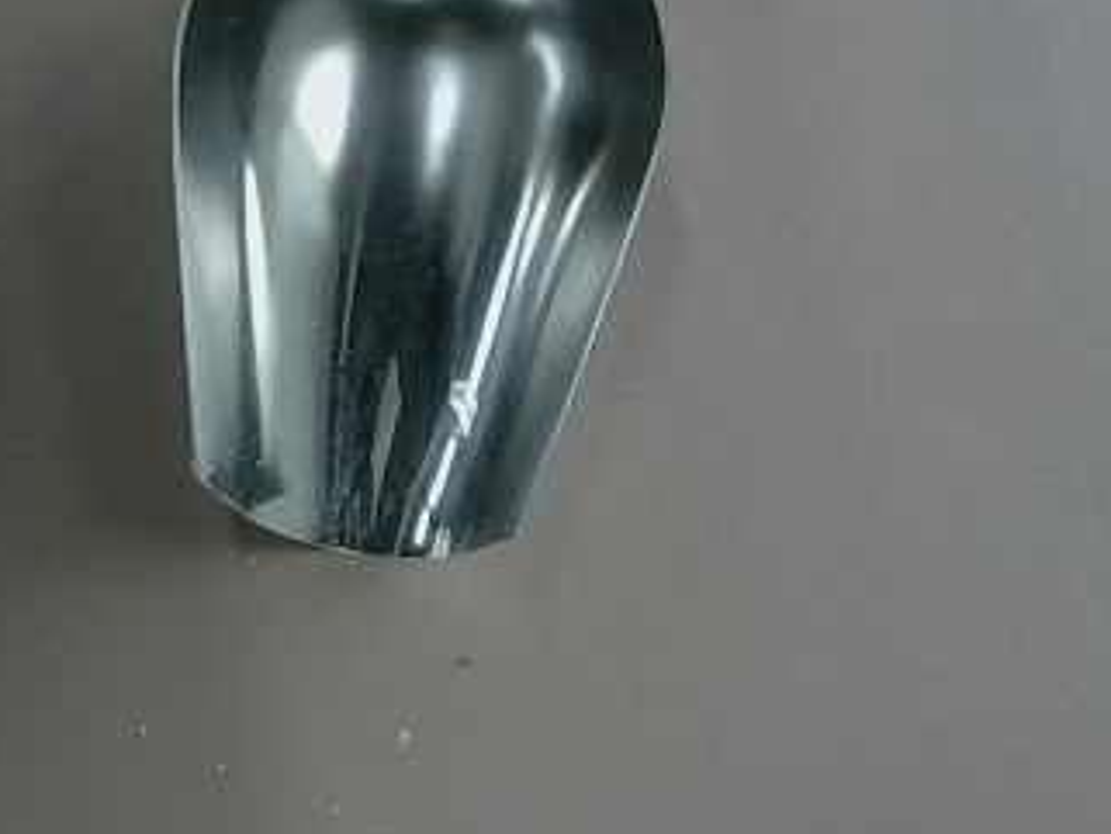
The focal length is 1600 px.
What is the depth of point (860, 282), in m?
0.35
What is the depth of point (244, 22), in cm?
31.4
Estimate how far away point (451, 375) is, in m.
0.33
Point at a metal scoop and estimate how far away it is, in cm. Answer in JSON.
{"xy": [417, 192], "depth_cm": 32.3}
